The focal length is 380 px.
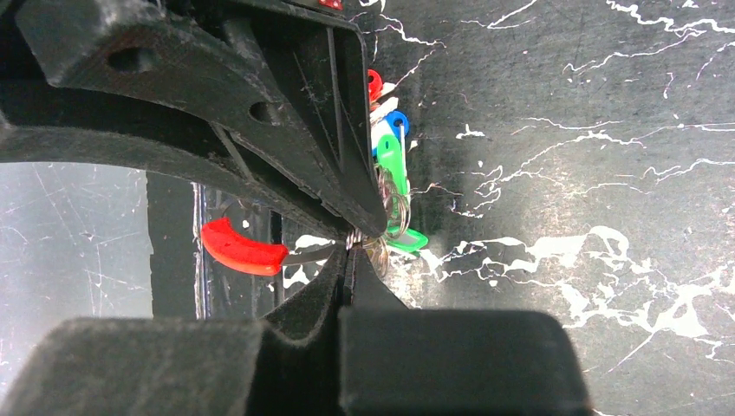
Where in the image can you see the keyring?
(392, 159)

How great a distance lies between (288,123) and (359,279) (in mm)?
46

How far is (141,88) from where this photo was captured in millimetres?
73

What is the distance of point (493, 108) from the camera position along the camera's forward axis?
22.1 cm

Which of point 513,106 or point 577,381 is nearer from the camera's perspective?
point 577,381

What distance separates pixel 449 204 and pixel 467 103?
62 millimetres

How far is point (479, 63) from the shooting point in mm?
223

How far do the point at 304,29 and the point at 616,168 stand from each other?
182mm

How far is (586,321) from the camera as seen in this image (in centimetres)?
21.1

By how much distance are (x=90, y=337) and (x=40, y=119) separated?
6.6cm

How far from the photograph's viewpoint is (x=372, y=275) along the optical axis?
4.33 inches

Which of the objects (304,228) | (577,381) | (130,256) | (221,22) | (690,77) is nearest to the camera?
(577,381)

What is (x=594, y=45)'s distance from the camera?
0.203 meters

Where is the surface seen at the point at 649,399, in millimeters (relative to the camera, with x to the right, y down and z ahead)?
(153, 102, 202)

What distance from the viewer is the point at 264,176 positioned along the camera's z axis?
121 millimetres

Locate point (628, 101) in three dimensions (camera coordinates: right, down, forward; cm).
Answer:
(14.0, -5.9, 19.9)

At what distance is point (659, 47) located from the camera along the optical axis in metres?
0.194

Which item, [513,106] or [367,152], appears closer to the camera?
[367,152]
